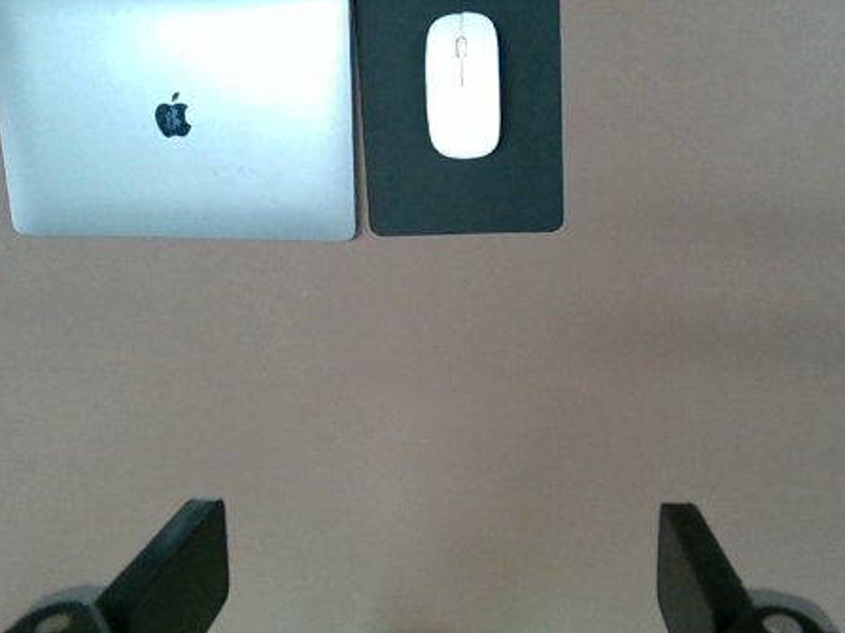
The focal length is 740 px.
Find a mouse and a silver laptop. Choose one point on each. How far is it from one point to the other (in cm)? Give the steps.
Mouse: at (464, 38), depth ≈ 58.2 cm
Silver laptop: at (169, 104), depth ≈ 60.5 cm
Offset across the image ≈ 25.0 cm
Depth offset = 60.5 - 58.2 = 2.3 cm
Distance = sqrt(offset across the image^2 + depth offset^2) = sqrt(25.0^2 + 2.3^2) = 25.1 cm
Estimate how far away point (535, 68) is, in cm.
58.8
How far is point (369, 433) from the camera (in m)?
0.67
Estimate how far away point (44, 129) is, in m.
0.62
